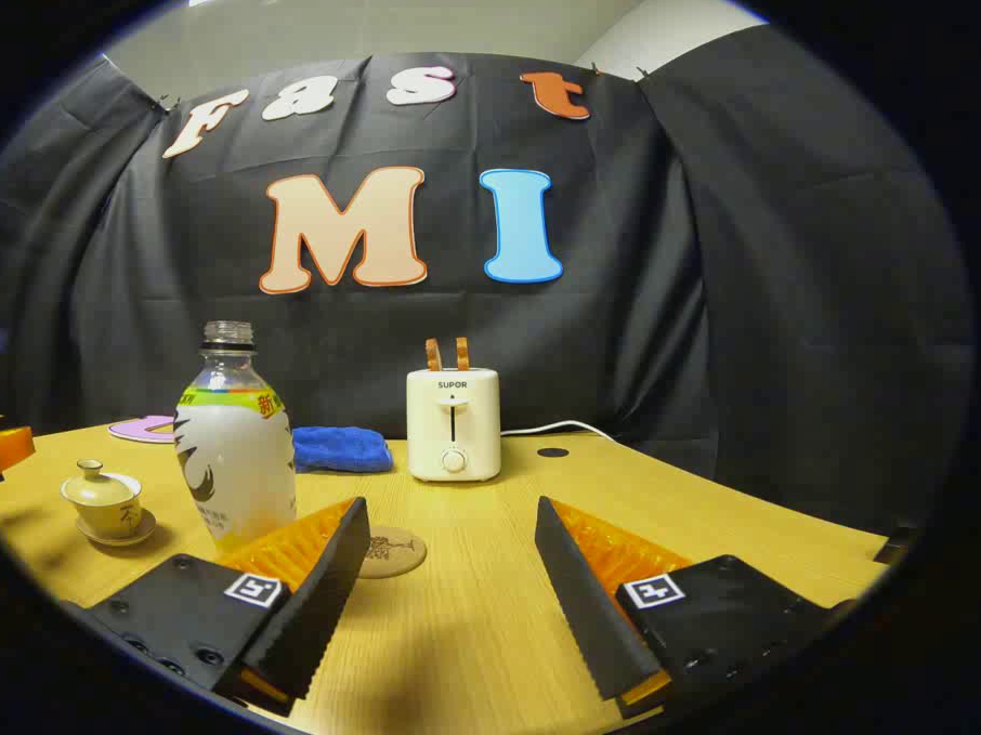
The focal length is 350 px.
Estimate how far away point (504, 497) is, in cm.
41.1
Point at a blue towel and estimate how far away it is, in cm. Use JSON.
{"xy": [339, 448], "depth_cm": 52.3}
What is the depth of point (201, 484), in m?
0.112
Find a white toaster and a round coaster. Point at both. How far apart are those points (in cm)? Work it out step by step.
White toaster: at (454, 423), depth ~ 47.3 cm
Round coaster: at (393, 552), depth ~ 26.5 cm
Offset in the image plane ~ 10.9 cm
Depth offset = 47.3 - 26.5 = 20.8 cm
Total distance = sqrt(offset in the image plane**2 + depth offset**2) = sqrt(10.9**2 + 20.8**2) = 23.5 cm
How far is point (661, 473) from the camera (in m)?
0.442
